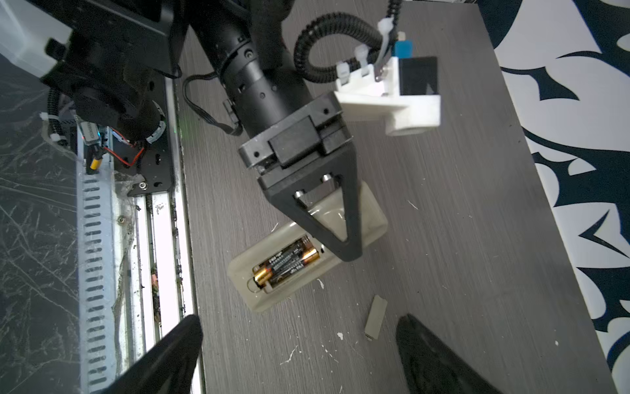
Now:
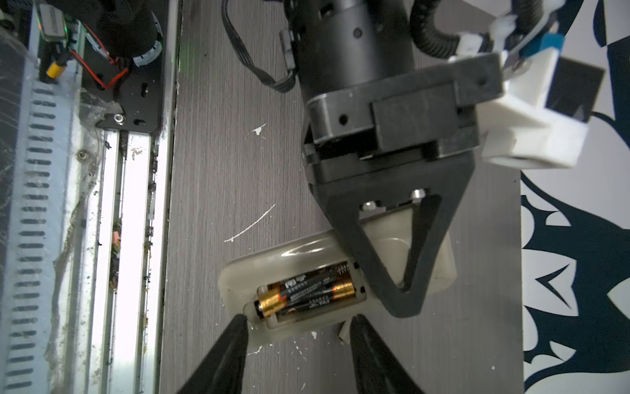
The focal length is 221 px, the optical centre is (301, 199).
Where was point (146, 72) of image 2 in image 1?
[157, 145]
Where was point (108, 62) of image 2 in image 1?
[130, 147]
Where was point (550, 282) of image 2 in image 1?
[596, 234]
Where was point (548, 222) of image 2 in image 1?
[571, 172]
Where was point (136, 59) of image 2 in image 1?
[148, 139]
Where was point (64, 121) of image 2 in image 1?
[106, 198]
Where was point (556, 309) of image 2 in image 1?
[614, 263]
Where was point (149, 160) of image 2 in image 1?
[169, 211]
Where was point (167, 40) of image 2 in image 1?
[169, 117]
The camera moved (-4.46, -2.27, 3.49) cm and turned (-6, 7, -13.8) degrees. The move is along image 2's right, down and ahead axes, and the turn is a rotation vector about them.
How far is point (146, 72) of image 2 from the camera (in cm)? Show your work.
Match in image 1: (157, 145)
Lens distortion: small, but non-square pixels can throw off triangulation
Depth ~ 24.8 cm
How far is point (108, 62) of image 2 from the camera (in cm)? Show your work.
Match in image 1: (130, 147)
Lens distortion: small, but non-square pixels can throw off triangulation
Depth ~ 23.4 cm
